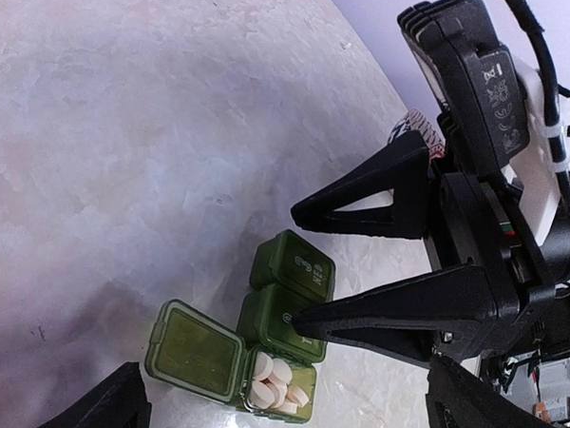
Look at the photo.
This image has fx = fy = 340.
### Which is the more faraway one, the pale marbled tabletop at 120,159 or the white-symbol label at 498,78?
pale marbled tabletop

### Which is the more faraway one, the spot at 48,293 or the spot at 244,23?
spot at 244,23

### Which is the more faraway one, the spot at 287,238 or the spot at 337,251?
spot at 337,251

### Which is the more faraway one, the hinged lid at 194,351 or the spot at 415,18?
hinged lid at 194,351

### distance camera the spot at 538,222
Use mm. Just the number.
101

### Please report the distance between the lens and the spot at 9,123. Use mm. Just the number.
107

